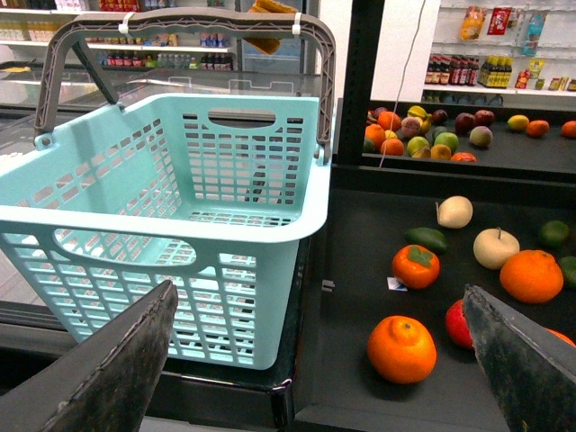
Q1. I want to know how far the teal basket @ x=180, y=207 is from the point at x=467, y=310. Roughly is fine. Use a full sentence.
A1. The distance from the teal basket @ x=180, y=207 to the point at x=467, y=310 is 544 millimeters.

Q2. Give me the depth of the point at x=198, y=374. Roughly is fine. Use a full sentence.
A2. The photo places the point at x=198, y=374 at a depth of 347 millimeters.

Q3. Which lies at the greater depth: the point at x=467, y=310 or the teal basket @ x=180, y=207? Use a full sentence.
A3. Given the point at x=467, y=310 and the teal basket @ x=180, y=207, the farther one from the lens is the teal basket @ x=180, y=207.

Q4. Quick sanity check: the orange @ x=401, y=348 more than 1000 millimeters out from the camera? Return a boolean.
A4. False

Q5. Please compute the straight-line distance between the point at x=415, y=401 and the point at x=287, y=398. Roughly is fine. Use a full sentence.
A5. The segment joining the point at x=415, y=401 and the point at x=287, y=398 has a length of 218 millimeters.

